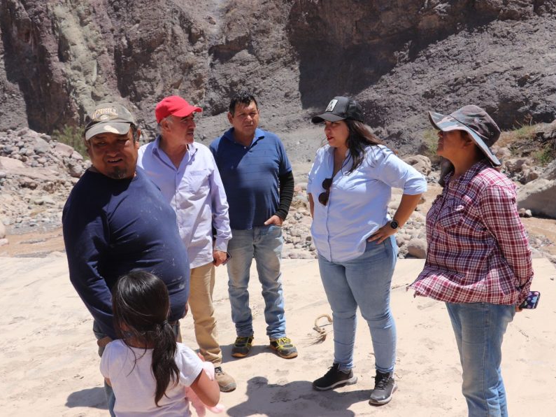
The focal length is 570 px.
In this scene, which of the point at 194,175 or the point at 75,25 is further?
the point at 75,25

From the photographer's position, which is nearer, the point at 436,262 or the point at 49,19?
the point at 436,262

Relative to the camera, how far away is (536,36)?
14654mm

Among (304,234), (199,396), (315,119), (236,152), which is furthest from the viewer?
(304,234)

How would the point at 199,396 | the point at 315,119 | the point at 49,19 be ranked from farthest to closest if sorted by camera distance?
the point at 49,19 > the point at 315,119 > the point at 199,396

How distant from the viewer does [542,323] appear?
13.3ft

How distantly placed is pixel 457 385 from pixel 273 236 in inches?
58.2

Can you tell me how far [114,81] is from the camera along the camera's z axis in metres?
19.6

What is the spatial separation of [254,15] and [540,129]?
10.4 metres

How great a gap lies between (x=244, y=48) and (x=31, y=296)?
47.7 feet

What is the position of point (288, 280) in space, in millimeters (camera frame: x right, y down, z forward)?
(102, 701, 5610)

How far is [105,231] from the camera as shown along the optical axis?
222 centimetres

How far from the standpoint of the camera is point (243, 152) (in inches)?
151

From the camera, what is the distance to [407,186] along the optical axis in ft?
10.1

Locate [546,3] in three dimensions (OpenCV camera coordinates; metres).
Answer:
(7.03, -5.37, 15.06)

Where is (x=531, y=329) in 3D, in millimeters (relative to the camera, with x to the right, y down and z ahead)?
(1754, 841, 3988)

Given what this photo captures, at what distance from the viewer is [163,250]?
7.71 feet

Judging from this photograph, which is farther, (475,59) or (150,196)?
(475,59)

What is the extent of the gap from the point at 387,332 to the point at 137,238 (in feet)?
5.12

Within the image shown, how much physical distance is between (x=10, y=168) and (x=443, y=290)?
12.9 m

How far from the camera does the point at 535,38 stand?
14.6 metres

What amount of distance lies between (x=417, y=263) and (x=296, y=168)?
849cm

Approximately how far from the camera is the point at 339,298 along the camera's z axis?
3219 millimetres
